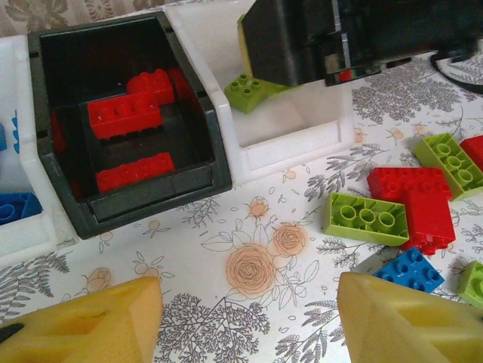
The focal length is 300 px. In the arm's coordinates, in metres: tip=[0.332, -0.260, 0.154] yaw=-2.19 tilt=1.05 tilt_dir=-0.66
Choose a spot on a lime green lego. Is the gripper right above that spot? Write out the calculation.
Lime green lego: pixel (366, 219)
Going straight down, the gripper lands at: (237, 339)
Error right in the image ≈ 0.109 m
Error up in the image ≈ 0.089 m
Image right, in the arm's axes = (cos(yaw), sin(yaw)) = (cos(-2.19), sin(-2.19)) = (-0.580, -0.814)
Image up, in the arm's axes = (-sin(yaw), cos(yaw)) = (0.814, -0.580)
Move = error right · image right + error up · image up = 0.109 · (-0.580, -0.814) + 0.089 · (0.814, -0.580) = (0.009, -0.140) m
Target = tip + move = (0.332, -0.260) + (0.009, -0.140) = (0.341, -0.400) m
Distance to move = √(0.009² + (-0.140)²) = 0.140 m
Lined up (within 0.02 m)? 0.140 ≥ 0.02, so no
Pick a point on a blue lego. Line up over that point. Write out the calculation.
Blue lego: pixel (411, 271)
Going straight down, the gripper lands at: (237, 339)
Error right in the image ≈ 0.130 m
Error up in the image ≈ 0.043 m
Image right, in the arm's axes = (cos(yaw), sin(yaw)) = (cos(-2.19), sin(-2.19)) = (-0.580, -0.814)
Image up, in the arm's axes = (-sin(yaw), cos(yaw)) = (0.814, -0.580)
Move = error right · image right + error up · image up = 0.130 · (-0.580, -0.814) + 0.043 · (0.814, -0.580) = (-0.040, -0.131) m
Target = tip + move = (0.332, -0.260) + (-0.040, -0.131) = (0.292, -0.391) m
Distance to move = √((-0.040)² + (-0.131)²) = 0.137 m
Lined up already (within 0.02 m)? 0.137 ≥ 0.02, so no
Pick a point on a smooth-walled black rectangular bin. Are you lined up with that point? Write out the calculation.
Smooth-walled black rectangular bin: pixel (83, 64)
Going straight down, the gripper lands at: (237, 339)
Error right in the image ≈ -0.151 m
Error up in the image ≈ 0.226 m
Image right, in the arm's axes = (cos(yaw), sin(yaw)) = (cos(-2.19), sin(-2.19)) = (-0.580, -0.814)
Image up, in the arm's axes = (-sin(yaw), cos(yaw)) = (0.814, -0.580)
Move = error right · image right + error up · image up = -0.151 · (-0.580, -0.814) + 0.226 · (0.814, -0.580) = (0.272, -0.008) m
Target = tip + move = (0.332, -0.260) + (0.272, -0.008) = (0.604, -0.268) m
Distance to move = √(0.272² + (-0.008)²) = 0.272 m
Lined up (within 0.02 m)? 0.272 ≥ 0.02, so no
